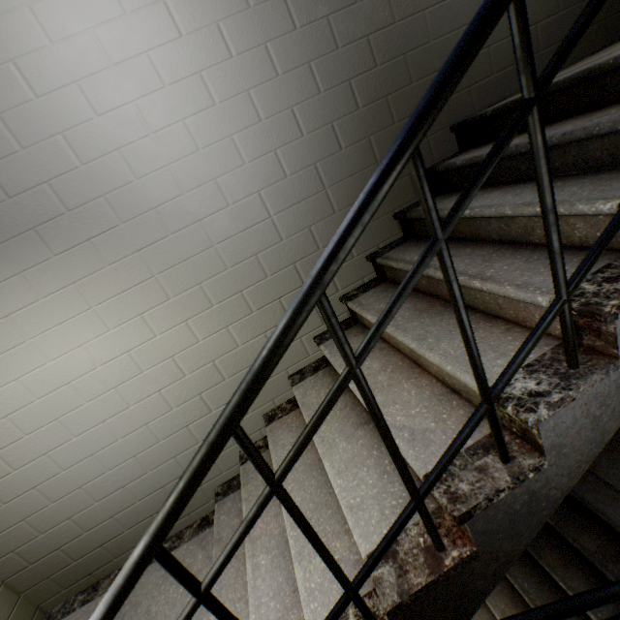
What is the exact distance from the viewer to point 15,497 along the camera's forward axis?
6.60 feet

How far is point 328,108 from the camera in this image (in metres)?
1.90

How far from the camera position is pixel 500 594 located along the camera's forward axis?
3125 millimetres

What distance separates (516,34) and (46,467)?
9.81ft

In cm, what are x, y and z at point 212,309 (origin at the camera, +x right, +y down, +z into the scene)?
(-64, 0, 203)

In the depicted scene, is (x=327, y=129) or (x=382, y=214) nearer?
(x=327, y=129)

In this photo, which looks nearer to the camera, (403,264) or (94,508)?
(403,264)

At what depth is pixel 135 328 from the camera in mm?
1938

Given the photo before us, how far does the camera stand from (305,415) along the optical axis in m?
1.83

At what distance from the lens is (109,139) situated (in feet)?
5.44

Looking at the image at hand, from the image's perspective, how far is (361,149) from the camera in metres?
2.01

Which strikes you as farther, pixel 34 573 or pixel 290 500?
pixel 34 573

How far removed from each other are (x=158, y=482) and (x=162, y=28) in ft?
9.19

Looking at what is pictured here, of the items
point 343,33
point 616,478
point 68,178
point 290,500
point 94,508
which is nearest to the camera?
point 290,500

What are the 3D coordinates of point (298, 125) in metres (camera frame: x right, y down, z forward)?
(-0.07, -1.12, 1.88)

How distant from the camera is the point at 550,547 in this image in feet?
9.83

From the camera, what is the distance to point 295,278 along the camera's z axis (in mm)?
2123

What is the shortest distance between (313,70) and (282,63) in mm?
185

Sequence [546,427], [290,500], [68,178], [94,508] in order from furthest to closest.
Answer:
[94,508] > [68,178] > [546,427] > [290,500]

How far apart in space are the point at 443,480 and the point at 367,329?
3.66ft

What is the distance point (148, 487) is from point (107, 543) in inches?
21.1

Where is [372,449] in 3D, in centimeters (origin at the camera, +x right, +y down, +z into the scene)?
(29, 63, 142)

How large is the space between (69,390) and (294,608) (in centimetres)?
174
